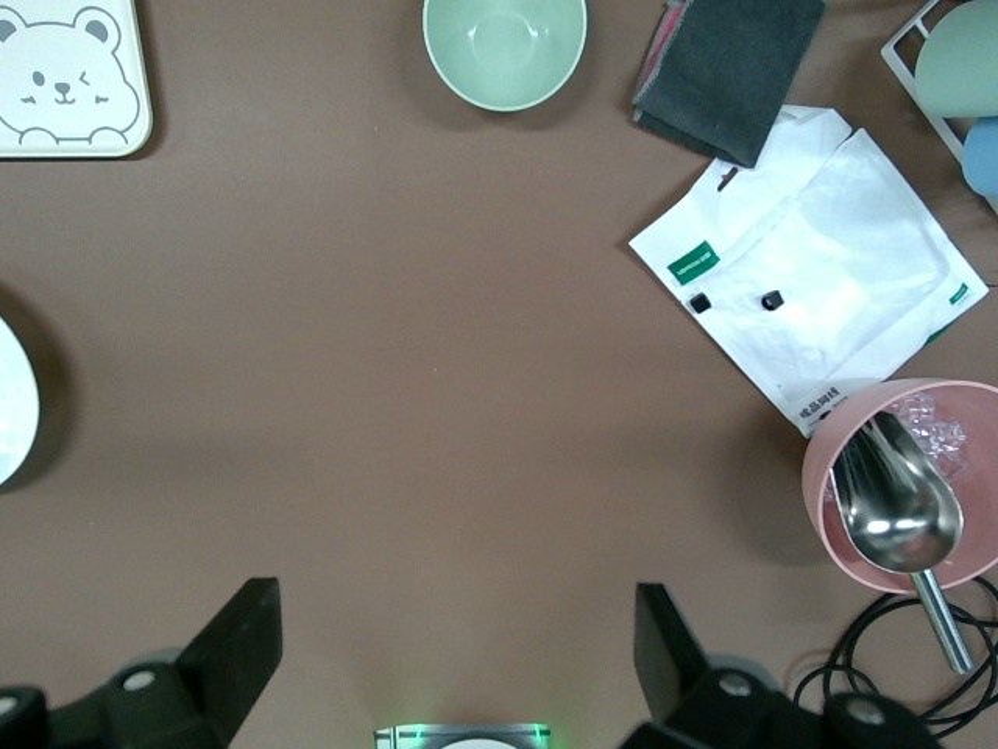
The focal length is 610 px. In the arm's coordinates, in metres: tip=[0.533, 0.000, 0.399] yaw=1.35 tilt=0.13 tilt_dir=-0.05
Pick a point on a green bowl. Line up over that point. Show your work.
Green bowl: pixel (504, 55)
Going straight down, the gripper lands at: (477, 338)
Error right in the picture ≈ 0.028 m
Error up in the picture ≈ 0.233 m
Picture right, in the arm's axes = (cos(yaw), sin(yaw)) = (cos(1.35), sin(1.35)) = (0.219, 0.976)
Picture up, in the arm's axes = (-sin(yaw), cos(yaw)) = (-0.976, 0.219)
Move = error right × picture right + error up × picture up = 0.028 × (0.219, 0.976) + 0.233 × (-0.976, 0.219) = (-0.221, 0.078) m
New position = tip + move = (0.533, 0.000) + (-0.221, 0.078) = (0.312, 0.078) m
Distance to move = √((-0.221)² + 0.078²) = 0.234 m
Lined up to begin with (within 0.02 m)? 0.234 ≥ 0.02, so no
